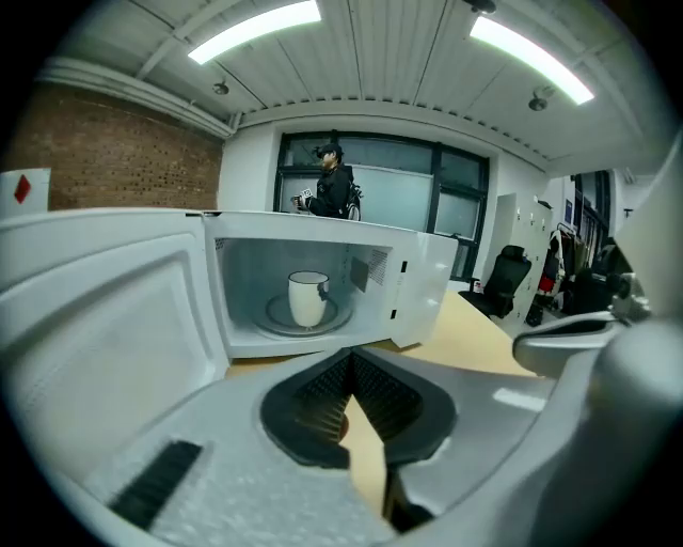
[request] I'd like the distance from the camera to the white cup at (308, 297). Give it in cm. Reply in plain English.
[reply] The estimated depth of the white cup at (308, 297) from the camera is 27.7 cm.
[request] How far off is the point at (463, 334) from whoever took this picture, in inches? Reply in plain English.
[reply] The point at (463, 334) is at a depth of 15.7 in.
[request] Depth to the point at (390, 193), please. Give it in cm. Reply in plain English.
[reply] The point at (390, 193) has a depth from the camera of 240.2 cm.
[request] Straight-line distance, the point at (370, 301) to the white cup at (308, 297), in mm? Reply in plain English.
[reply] The estimated distance from the white cup at (308, 297) to the point at (370, 301) is 146 mm.
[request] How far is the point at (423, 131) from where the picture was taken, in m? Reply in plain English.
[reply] The z-distance from the camera to the point at (423, 131) is 1.870 m.
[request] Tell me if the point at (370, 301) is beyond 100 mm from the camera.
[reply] Yes.
